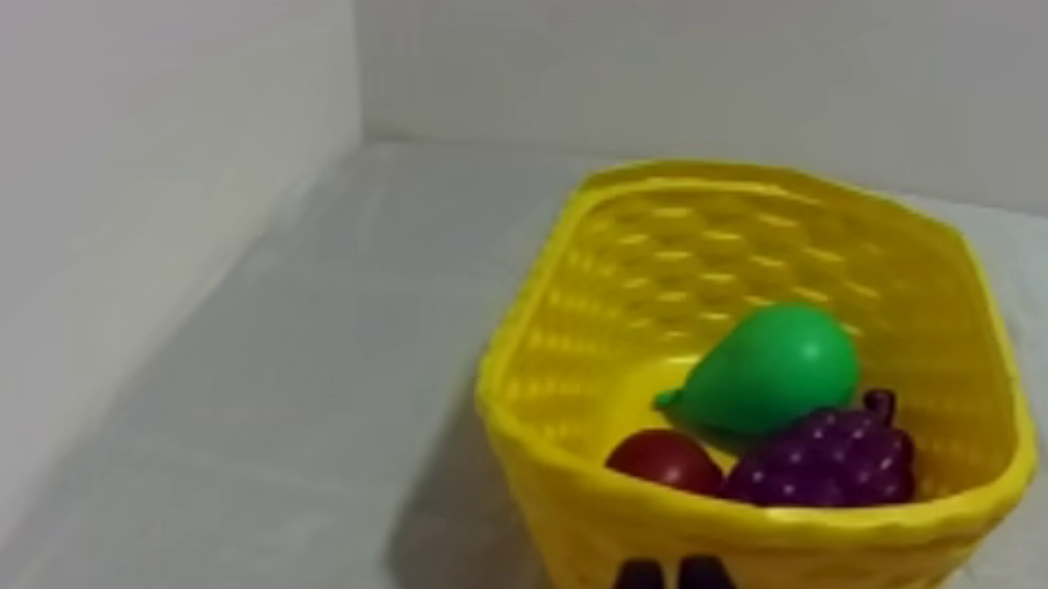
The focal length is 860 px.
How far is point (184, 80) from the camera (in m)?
0.448
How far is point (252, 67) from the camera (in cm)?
51.9
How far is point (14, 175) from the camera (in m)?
0.323
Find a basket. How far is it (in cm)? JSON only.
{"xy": [689, 243], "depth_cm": 42.2}
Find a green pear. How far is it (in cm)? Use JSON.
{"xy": [777, 371], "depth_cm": 37.6}
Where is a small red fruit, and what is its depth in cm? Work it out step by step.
Position in the image: (658, 455)
Edges: (620, 443), (721, 472)
Size in pixels = √((721 − 620)² + (472 − 443)²) = 105 px
Real size ≈ 4.3 cm
Distance from the camera = focal length × real size / size in pixels = 860 × 4.3 / 105 = 35.2 cm
